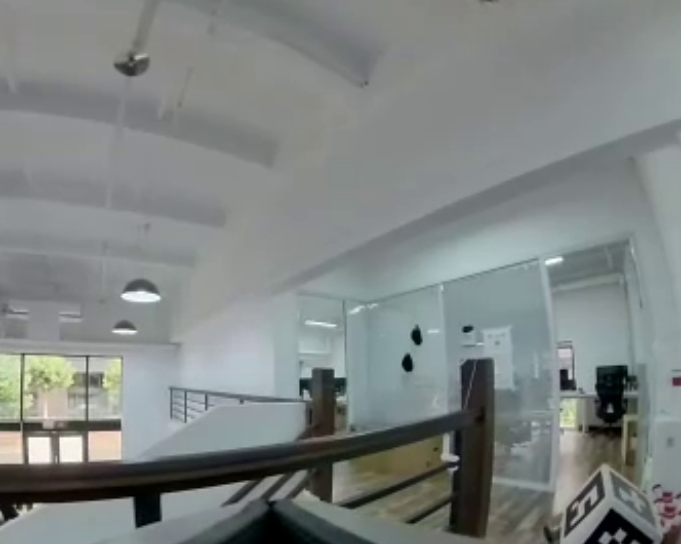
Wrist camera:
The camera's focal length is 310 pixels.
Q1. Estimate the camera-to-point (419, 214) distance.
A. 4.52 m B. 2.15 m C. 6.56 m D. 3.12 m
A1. B

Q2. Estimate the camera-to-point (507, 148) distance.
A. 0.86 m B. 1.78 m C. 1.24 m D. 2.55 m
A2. B

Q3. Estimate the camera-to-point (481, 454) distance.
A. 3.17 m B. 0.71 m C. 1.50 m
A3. C

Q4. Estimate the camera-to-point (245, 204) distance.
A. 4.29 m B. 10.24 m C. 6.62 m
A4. A

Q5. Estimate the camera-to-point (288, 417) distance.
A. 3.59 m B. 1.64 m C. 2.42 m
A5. C

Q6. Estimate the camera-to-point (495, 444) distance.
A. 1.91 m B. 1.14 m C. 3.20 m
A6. C

